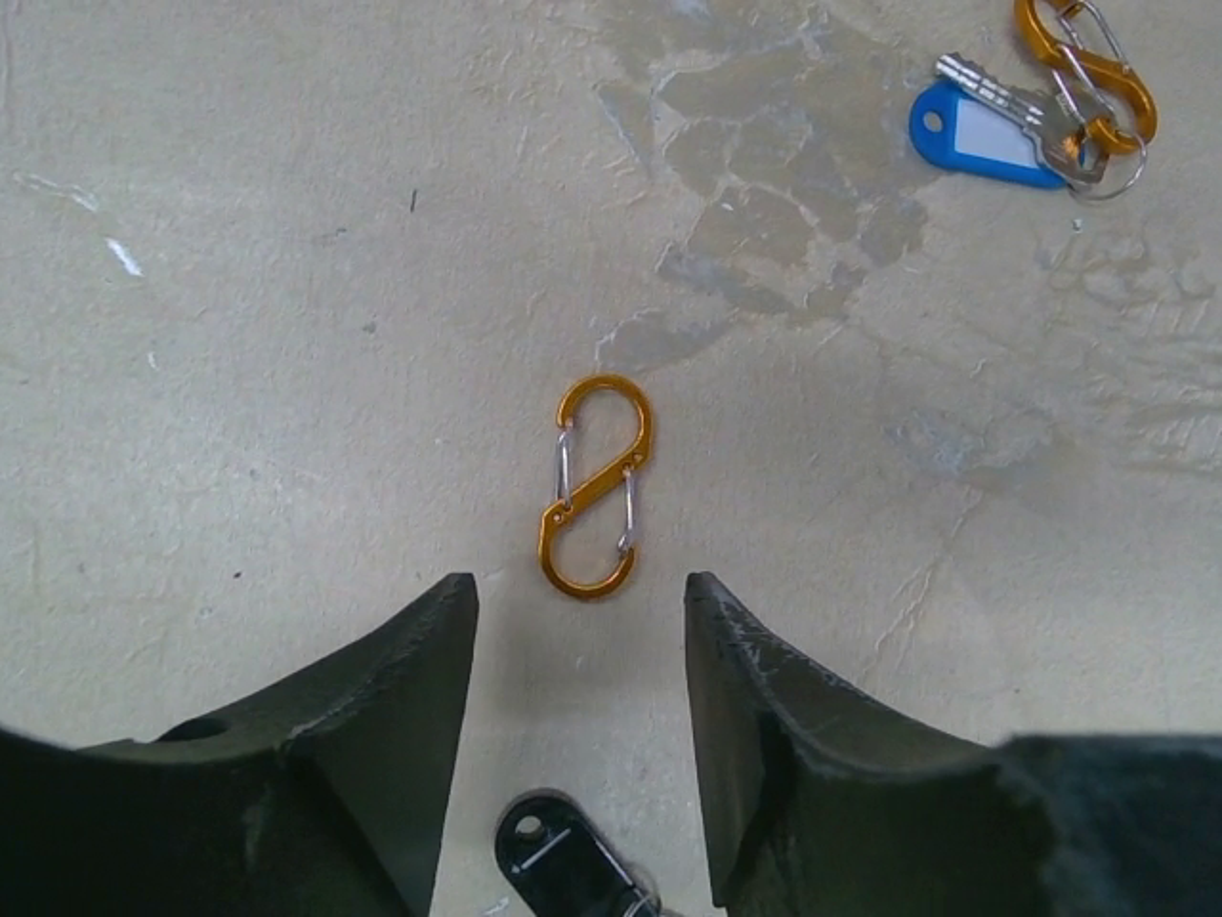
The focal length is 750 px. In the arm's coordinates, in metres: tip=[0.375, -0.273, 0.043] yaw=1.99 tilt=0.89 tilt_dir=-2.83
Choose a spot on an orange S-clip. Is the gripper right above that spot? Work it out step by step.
Orange S-clip: pixel (594, 488)
Where the gripper would land: (569, 578)
Offset right in the picture ≈ 0.006 m
Offset up in the picture ≈ 0.020 m
Picture right, in the arm's axes = (cos(yaw), sin(yaw)) = (cos(1.99), sin(1.99)) = (-0.407, 0.913)
Picture up, in the arm's axes = (-sin(yaw), cos(yaw)) = (-0.913, -0.407)
Move = offset right × picture right + offset up × picture up = 0.006 × (-0.407, 0.913) + 0.020 × (-0.913, -0.407) = (-0.021, -0.003) m
Target = tip + move = (0.375, -0.273) + (-0.021, -0.003) = (0.354, -0.276) m
Distance to move = √((-0.021)² + (-0.003)²) = 0.021 m
Lined up (within 0.02 m)? 0.021 ≥ 0.02, so no
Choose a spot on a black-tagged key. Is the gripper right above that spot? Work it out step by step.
Black-tagged key: pixel (554, 851)
Where the gripper would land: (569, 578)
Offset right in the picture ≈ -0.003 m
Offset up in the picture ≈ -0.063 m
Picture right, in the arm's axes = (cos(yaw), sin(yaw)) = (cos(1.99), sin(1.99)) = (-0.407, 0.913)
Picture up, in the arm's axes = (-sin(yaw), cos(yaw)) = (-0.913, -0.407)
Move = offset right × picture right + offset up × picture up = -0.003 × (-0.407, 0.913) + (-0.063) × (-0.913, -0.407) = (0.059, 0.023) m
Target = tip + move = (0.375, -0.273) + (0.059, 0.023) = (0.434, -0.250) m
Distance to move = √(0.059² + 0.023²) = 0.063 m
Lined up (within 0.02 m)? 0.063 ≥ 0.02, so no
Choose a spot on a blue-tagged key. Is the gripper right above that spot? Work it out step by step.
Blue-tagged key: pixel (988, 138)
Where the gripper would land: (569, 578)
Offset right in the picture ≈ 0.106 m
Offset up in the picture ≈ 0.109 m
Picture right, in the arm's axes = (cos(yaw), sin(yaw)) = (cos(1.99), sin(1.99)) = (-0.407, 0.913)
Picture up, in the arm's axes = (-sin(yaw), cos(yaw)) = (-0.913, -0.407)
Move = offset right × picture right + offset up × picture up = 0.106 × (-0.407, 0.913) + 0.109 × (-0.913, -0.407) = (-0.143, 0.052) m
Target = tip + move = (0.375, -0.273) + (-0.143, 0.052) = (0.232, -0.221) m
Distance to move = √((-0.143)² + 0.052²) = 0.152 m
Lined up (within 0.02 m)? 0.152 ≥ 0.02, so no
